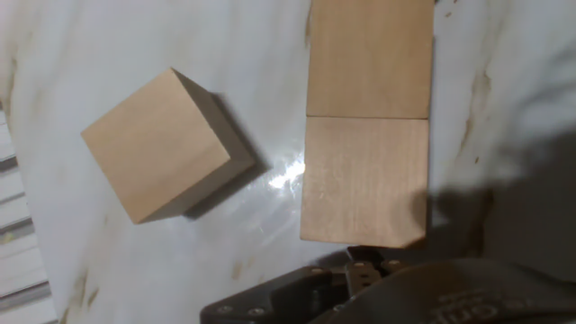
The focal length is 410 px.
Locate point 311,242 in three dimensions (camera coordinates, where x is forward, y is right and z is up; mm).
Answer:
(251, 11, -49)

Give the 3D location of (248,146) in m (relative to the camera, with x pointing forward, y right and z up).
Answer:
(0.261, -0.029, 0.011)

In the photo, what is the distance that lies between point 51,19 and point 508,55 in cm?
30.4

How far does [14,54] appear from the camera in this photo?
0.290 meters

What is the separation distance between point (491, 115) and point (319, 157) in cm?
11.7

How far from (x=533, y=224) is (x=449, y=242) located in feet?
0.155

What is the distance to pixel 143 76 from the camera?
27.5 centimetres

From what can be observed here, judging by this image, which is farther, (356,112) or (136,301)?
(136,301)

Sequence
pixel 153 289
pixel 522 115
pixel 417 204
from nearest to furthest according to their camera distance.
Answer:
pixel 417 204
pixel 522 115
pixel 153 289

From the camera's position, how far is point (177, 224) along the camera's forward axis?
10.42 inches

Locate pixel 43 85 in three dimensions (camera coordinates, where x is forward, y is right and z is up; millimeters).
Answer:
(286, -175, 55)

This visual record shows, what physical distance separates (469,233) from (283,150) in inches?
4.76

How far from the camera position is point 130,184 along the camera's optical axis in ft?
0.685

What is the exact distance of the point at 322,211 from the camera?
194 mm

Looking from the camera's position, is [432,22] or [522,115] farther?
[522,115]

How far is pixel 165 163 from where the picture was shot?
207 mm

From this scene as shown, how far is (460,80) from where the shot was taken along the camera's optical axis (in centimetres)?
24.5

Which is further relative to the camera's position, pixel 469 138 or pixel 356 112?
pixel 469 138

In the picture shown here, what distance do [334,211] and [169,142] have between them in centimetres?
9.0

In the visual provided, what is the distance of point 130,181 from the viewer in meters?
0.209

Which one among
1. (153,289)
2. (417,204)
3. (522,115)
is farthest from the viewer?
(153,289)

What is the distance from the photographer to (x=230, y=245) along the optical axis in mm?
259

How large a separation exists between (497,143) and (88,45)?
274mm
